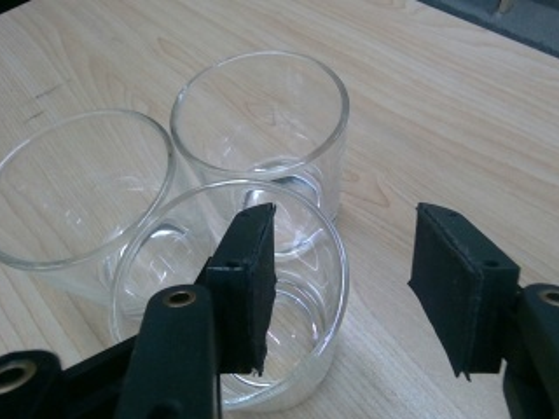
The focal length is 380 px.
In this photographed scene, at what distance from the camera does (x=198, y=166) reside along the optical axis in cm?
14.6

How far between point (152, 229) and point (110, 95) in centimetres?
21.5

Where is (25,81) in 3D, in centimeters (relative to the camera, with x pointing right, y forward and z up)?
(-20.8, 33.1, 10.6)

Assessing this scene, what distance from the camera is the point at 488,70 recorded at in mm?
268

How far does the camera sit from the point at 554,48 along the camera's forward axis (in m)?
1.091

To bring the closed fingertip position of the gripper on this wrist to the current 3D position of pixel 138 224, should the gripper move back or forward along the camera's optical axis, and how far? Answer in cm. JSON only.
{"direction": "forward", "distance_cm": 2.1}

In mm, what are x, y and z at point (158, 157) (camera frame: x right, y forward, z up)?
(-51, 168, 22)

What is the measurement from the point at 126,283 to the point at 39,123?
0.236m

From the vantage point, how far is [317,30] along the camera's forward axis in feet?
1.046

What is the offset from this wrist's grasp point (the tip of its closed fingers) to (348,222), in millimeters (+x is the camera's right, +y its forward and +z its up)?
(21, 106, -1)

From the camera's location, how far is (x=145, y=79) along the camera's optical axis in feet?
1.024

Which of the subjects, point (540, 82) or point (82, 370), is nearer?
point (82, 370)

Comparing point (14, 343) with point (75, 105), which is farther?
point (75, 105)

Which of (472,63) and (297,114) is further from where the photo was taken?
(472,63)

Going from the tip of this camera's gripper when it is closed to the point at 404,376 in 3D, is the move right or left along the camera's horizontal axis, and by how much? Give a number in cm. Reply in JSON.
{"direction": "right", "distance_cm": 3.9}

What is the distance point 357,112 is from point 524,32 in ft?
4.124

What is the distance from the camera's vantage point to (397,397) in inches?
6.53

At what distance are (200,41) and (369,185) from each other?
0.677 ft

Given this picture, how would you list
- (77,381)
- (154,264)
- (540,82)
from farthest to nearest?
1. (540,82)
2. (154,264)
3. (77,381)

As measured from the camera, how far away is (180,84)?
0.304 metres

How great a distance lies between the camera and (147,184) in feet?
0.597

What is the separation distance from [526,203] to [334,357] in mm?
141

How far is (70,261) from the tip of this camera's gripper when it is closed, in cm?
8.9

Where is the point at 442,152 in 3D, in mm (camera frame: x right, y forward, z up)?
(104, 234, 36)

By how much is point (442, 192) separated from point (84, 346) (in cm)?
21.2

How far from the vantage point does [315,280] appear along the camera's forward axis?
20.1cm

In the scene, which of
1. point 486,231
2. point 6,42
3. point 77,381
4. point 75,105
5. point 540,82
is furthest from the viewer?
point 6,42
